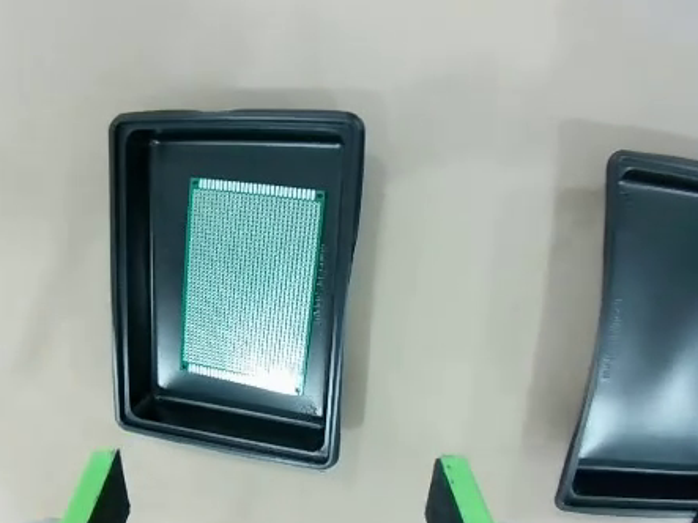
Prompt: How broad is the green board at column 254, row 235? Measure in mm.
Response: The green board at column 254, row 235: about 78 millimetres.

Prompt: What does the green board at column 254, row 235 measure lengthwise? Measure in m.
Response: Estimated 0.119 metres.

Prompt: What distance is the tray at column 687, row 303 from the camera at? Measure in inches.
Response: 9.9 inches, roughly.

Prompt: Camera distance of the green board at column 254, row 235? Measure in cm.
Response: It's 31.6 centimetres away.

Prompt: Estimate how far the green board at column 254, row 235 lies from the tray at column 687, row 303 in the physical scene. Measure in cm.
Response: Best guess: 25.1 centimetres.

